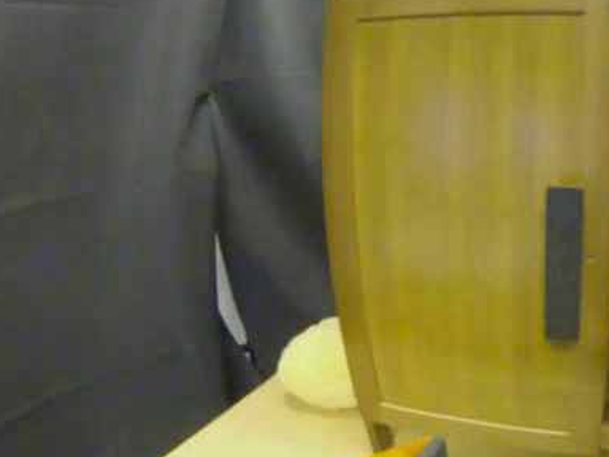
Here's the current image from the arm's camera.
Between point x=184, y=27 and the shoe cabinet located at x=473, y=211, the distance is 92 cm.
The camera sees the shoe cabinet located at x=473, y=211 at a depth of 43 cm.
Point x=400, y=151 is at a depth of 46 cm.
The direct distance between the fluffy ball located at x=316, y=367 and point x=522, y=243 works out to 44 cm.
